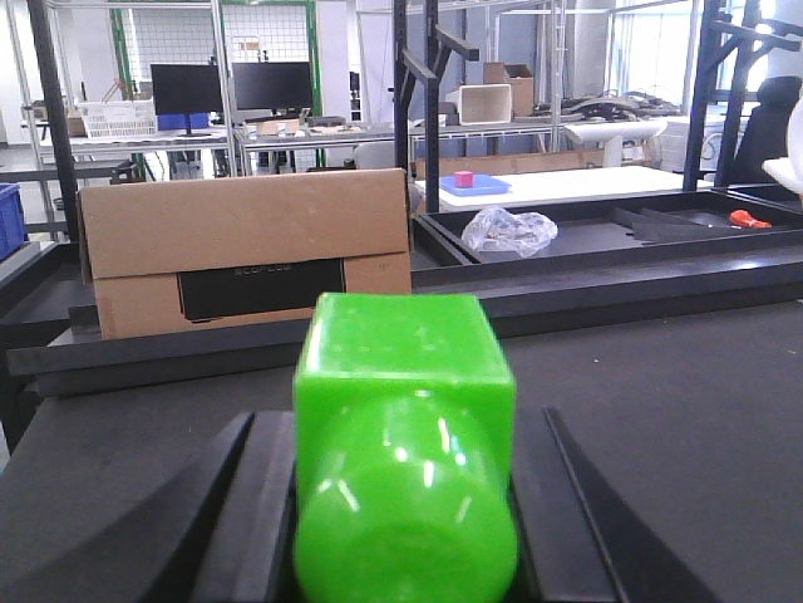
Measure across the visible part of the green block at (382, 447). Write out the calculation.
Actual size: about 3.1 cm
Edge pixels: (296, 447), (511, 447)
Size in the image = 511 - 296 = 215 px
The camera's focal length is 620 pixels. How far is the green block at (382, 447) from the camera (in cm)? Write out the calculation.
Depth = focal length * actual size / size in the image = 620 * 3.1 / 215 = 8.9 cm
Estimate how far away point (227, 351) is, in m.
0.894
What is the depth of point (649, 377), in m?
0.873
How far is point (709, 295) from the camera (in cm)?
106.7
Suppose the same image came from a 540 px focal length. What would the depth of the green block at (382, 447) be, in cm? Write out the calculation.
Depth = focal length * actual size / size in the image = 540 * 3.1 / 215 = 7.8 cm
